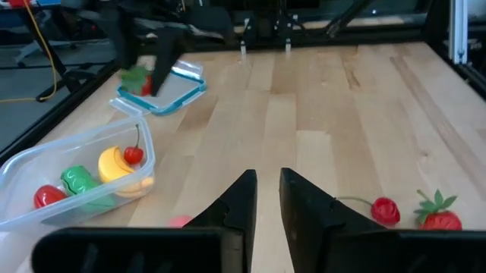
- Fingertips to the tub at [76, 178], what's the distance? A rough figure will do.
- Approximately 28 cm.
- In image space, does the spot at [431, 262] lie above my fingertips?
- No.
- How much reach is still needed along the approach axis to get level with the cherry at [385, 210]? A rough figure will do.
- Approximately 10 cm.
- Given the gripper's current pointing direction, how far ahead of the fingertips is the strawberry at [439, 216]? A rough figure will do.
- Approximately 8 cm.
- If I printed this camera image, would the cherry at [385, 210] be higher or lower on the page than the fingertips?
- Lower.
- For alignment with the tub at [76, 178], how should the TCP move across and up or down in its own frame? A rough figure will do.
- Left by 22 cm, then down by 9 cm.
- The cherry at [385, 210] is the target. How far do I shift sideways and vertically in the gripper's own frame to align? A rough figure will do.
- Right by 13 cm, then down by 9 cm.
